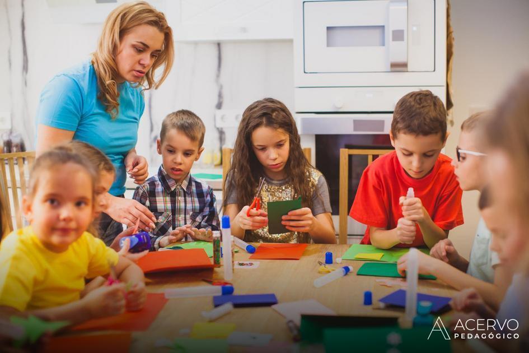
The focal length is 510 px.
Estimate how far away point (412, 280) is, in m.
0.961
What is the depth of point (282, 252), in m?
1.509
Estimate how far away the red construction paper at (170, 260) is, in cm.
133.5
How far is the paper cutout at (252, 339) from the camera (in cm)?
92.1
